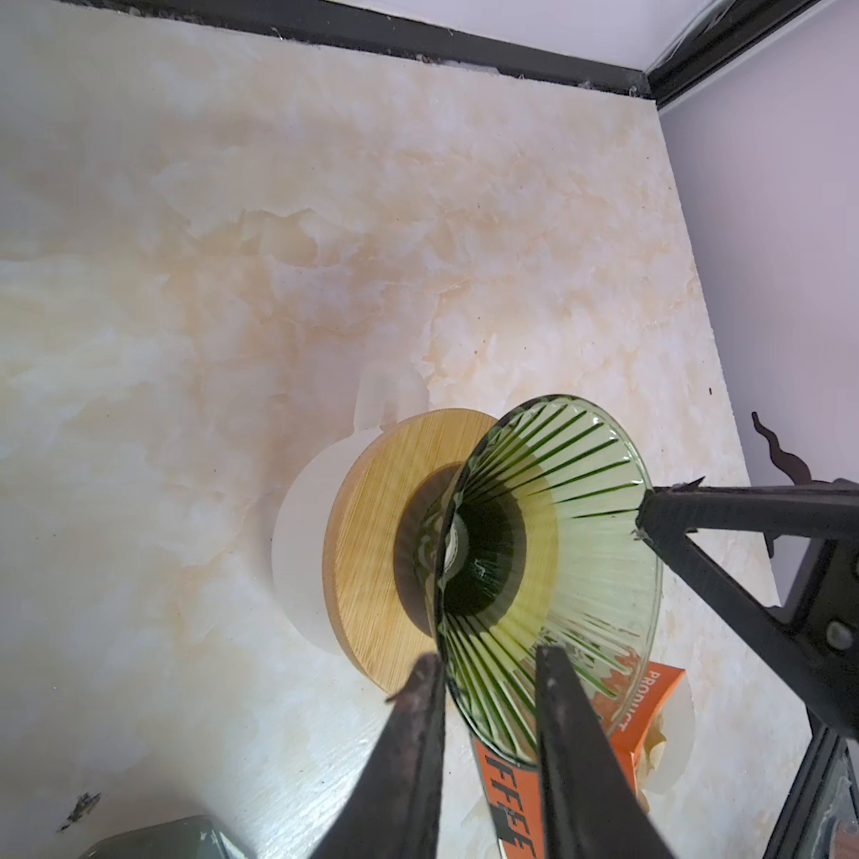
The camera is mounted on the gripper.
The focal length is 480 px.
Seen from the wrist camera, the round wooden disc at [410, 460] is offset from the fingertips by 1.0 in left.
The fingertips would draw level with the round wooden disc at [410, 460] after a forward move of 3.2 in.
